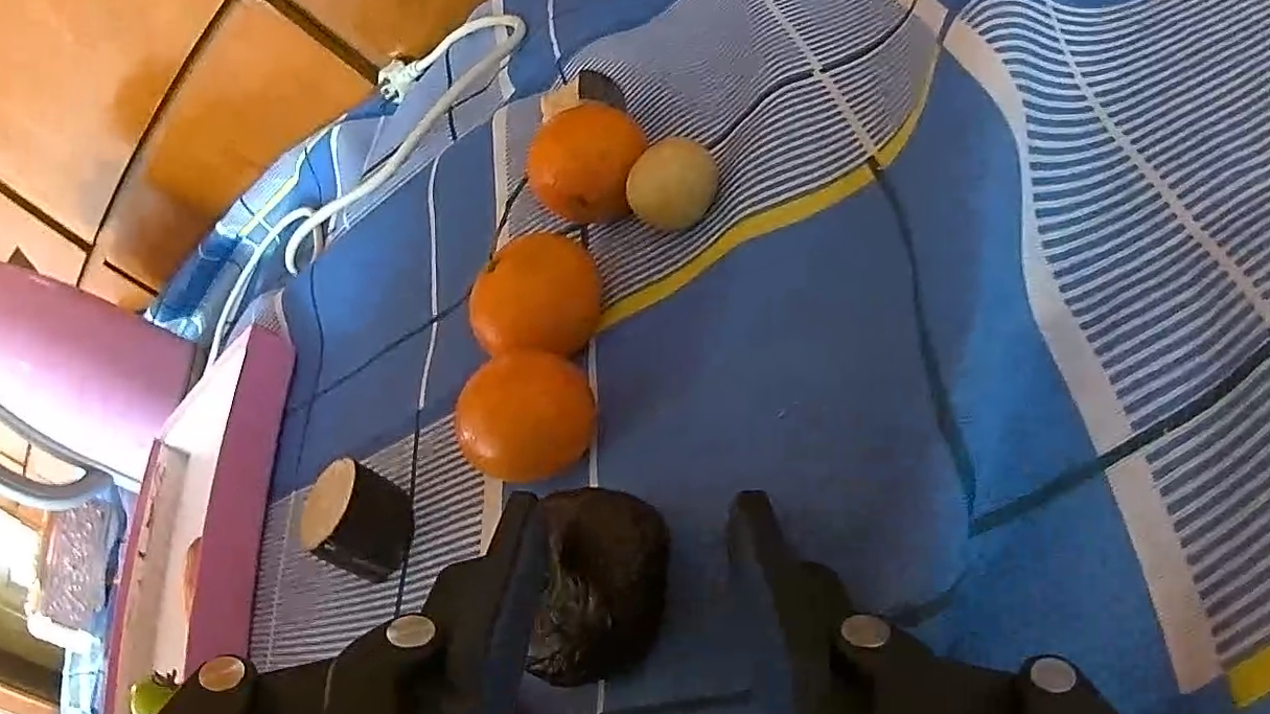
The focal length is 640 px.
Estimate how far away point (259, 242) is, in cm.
49.9
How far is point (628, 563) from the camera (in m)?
0.124
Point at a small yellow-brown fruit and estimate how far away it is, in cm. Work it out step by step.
Position in the image: (670, 184)
Endpoints: (642, 219), (704, 149)
Apparent size = √((704 - 642)² + (219 - 149)²) = 94 px
Actual size ≈ 2.7 cm
Distance = focal length · actual size / apparent size = 640 · 2.7 / 94 = 18.4 cm
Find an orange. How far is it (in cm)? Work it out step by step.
Position in the image: (536, 293)
Endpoints: (470, 293), (601, 293)
Apparent size = 601 - 470 = 131 px
Actual size ≈ 3.8 cm
Distance = focal length · actual size / apparent size = 640 · 3.8 / 131 = 18.6 cm
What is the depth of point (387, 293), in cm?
28.1
